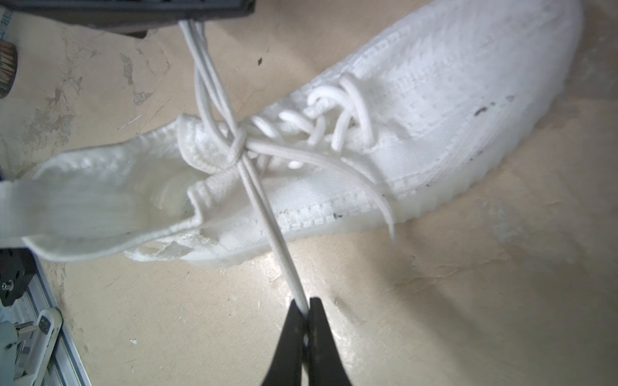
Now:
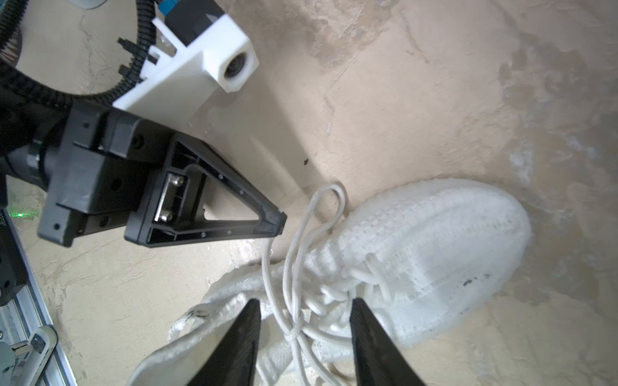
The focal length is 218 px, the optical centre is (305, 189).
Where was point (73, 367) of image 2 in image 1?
[77, 344]
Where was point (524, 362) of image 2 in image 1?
[560, 205]
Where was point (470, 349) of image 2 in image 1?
[482, 210]
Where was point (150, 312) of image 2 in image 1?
[135, 268]
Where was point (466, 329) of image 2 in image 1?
[473, 185]
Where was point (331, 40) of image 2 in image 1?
out of view
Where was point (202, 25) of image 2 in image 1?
moved
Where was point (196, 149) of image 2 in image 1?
moved
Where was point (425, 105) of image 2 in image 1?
out of view
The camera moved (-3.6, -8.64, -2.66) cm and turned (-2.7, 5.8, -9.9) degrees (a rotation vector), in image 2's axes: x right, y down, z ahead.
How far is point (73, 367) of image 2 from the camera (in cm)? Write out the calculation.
In image 1: (77, 344)
Lens distortion: small, but non-square pixels can throw off triangulation
Depth by eye ~ 24.3 cm
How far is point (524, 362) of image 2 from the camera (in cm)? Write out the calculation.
In image 1: (560, 205)
Lens distortion: small, but non-square pixels can throw off triangulation
Depth by eye ~ 14.6 cm
